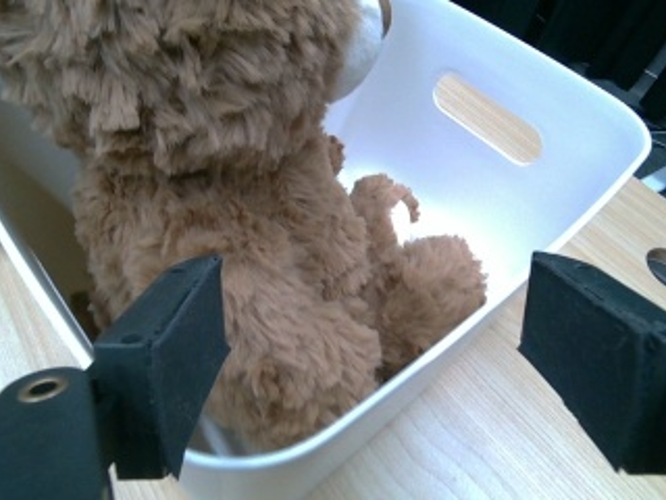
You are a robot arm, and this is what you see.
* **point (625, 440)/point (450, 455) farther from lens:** Point (450, 455)
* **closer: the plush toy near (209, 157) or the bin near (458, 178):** The plush toy
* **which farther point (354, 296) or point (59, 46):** Point (354, 296)
